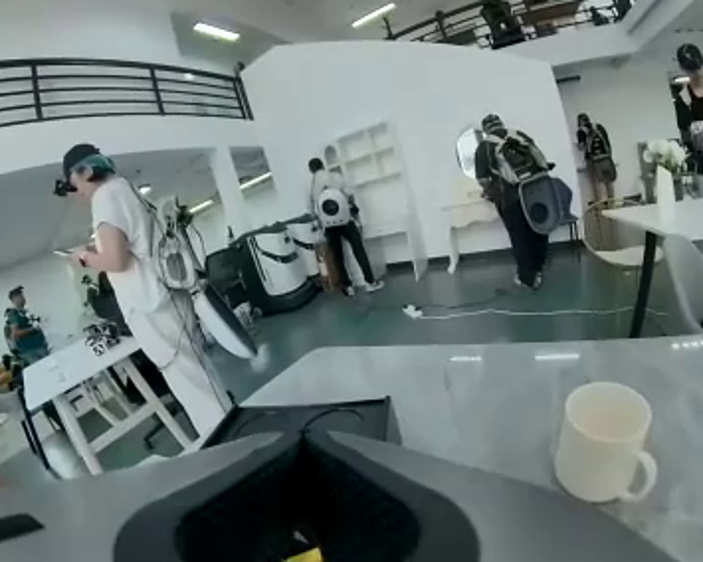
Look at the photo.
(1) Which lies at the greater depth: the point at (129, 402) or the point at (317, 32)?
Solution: The point at (317, 32).
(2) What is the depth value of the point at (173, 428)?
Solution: About 1.26 meters.
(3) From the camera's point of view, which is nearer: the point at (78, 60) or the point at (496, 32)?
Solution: The point at (78, 60).
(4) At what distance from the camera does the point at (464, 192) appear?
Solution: About 3.48 meters.
